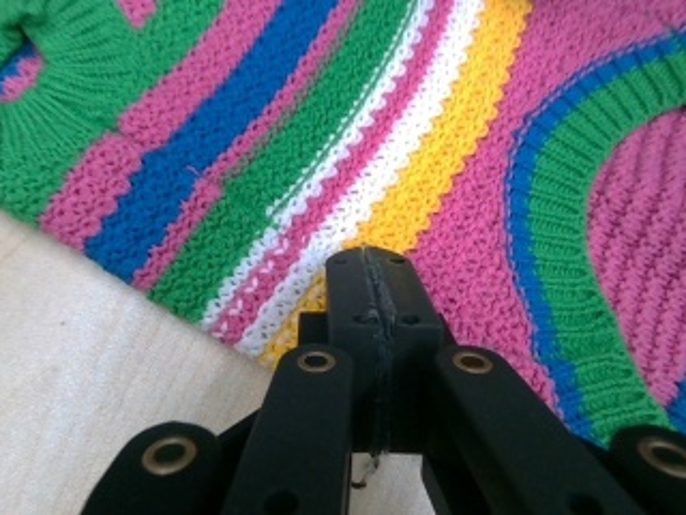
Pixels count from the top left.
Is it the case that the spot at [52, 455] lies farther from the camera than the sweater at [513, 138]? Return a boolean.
False
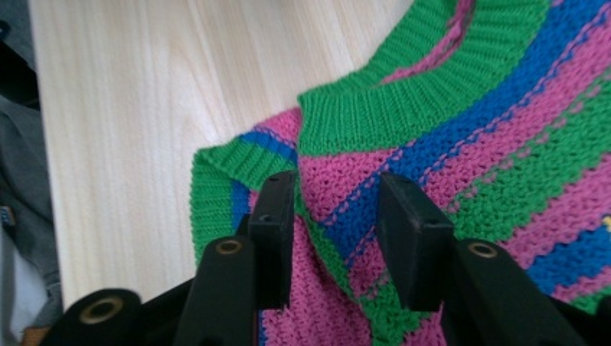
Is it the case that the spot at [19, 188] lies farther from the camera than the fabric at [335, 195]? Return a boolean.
True
